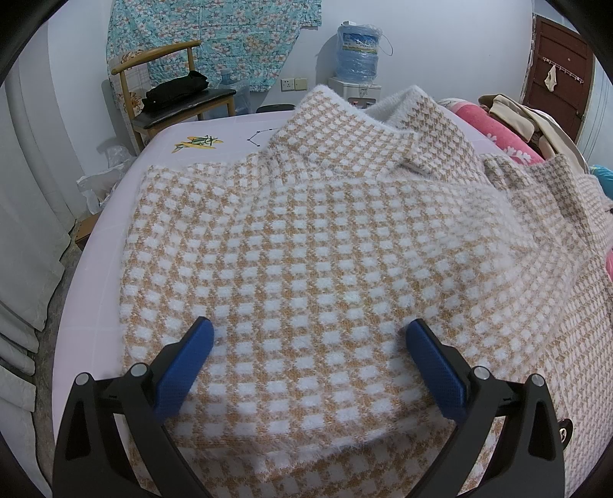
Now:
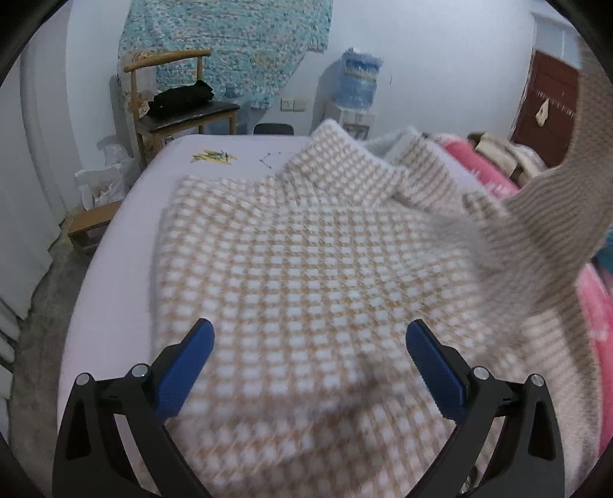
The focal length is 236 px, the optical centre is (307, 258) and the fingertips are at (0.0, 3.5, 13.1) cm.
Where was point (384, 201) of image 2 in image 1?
[391, 171]
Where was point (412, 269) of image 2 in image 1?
[428, 258]
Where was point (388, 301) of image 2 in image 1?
[398, 305]
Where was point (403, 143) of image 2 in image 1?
[408, 104]
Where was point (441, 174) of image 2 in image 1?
[455, 137]
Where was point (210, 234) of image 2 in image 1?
[176, 231]
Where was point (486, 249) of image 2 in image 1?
[516, 223]
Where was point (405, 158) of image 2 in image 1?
[412, 120]
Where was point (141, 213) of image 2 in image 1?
[119, 214]
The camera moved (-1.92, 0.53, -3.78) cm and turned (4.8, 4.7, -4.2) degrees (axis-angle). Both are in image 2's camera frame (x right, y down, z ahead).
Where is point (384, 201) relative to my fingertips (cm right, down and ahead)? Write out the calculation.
Same point in image 1: (391, 171)
Lens distortion: too large to triangulate
Depth by eye ≈ 23.5 cm
Right of the camera ≈ 8.1 cm
Down from the camera ≈ -6.0 cm
From the fingertips = (right, down, depth) - fingertips = (8.1, -6.0, 23.5) - (0.0, 3.5, 13.1) = (8.1, -9.5, 10.4) cm
Would the fingertips close on that exact spot? no
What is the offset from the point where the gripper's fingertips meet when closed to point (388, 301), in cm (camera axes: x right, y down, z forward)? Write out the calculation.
Same point in image 1: (398, 305)
Lens distortion: small
Without the rotation = (398, 305) rotated by (-4.8, -4.7, 4.2) degrees = (374, 330)
Disparity in y = 330 - 301 = 29 px
Pixels from centre = 330 - 258 = 72 px
Depth = (focal length · move down - pixels from centre · move ahead) / disparity = (236 · 0.53 - 72 · (-3.78)) / 29 = (125.08 - (-272.16)) / 29 = 397.24 / 29 = 13.7 cm
Right of the camera ≈ 5.0 cm
Down from the camera ≈ 2.6 cm
From the fingertips = (right, down, depth) - fingertips = (5.0, 2.6, 13.7) - (0.0, 3.5, 13.1) = (5.0, -0.9, 0.6) cm
Would the fingertips close on that exact spot? no
